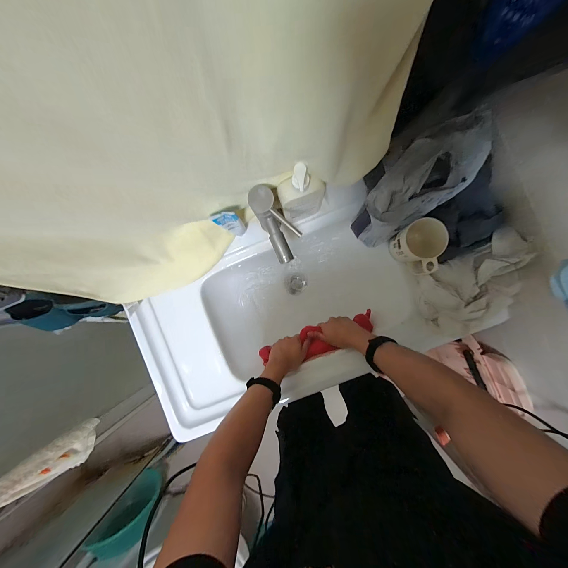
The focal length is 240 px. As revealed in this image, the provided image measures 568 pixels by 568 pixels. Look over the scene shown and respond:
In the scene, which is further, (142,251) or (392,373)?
(142,251)

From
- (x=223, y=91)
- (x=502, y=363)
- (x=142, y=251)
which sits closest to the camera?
(x=223, y=91)

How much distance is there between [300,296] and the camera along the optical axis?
712 millimetres

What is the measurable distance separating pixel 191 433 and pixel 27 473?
334 millimetres

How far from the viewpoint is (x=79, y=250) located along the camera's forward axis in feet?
1.329

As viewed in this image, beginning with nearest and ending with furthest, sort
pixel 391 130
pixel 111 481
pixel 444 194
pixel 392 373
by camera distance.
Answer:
pixel 391 130, pixel 392 373, pixel 444 194, pixel 111 481

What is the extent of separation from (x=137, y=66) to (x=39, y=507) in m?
1.789

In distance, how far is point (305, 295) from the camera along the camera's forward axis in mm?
710

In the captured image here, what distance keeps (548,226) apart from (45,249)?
76.7cm

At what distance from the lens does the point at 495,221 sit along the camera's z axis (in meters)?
0.450

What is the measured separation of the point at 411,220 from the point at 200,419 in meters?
0.666

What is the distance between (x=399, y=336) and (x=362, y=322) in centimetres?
9.1

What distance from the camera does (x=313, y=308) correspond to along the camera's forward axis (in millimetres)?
704

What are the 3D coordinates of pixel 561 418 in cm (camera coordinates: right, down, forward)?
(56.0, 27.1, 48.9)

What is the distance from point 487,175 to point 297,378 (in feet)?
1.839

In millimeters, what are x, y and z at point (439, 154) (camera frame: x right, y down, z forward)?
(262, -218, 408)

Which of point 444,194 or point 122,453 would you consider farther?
point 122,453

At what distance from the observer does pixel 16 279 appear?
1.162 feet

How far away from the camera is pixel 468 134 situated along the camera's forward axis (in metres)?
0.386

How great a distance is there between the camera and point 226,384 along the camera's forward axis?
65.3 cm

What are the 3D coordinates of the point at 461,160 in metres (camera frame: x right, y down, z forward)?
(0.302, -0.210, 0.411)

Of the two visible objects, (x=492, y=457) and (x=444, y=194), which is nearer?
(x=492, y=457)

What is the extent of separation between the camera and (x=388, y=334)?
60.6 centimetres
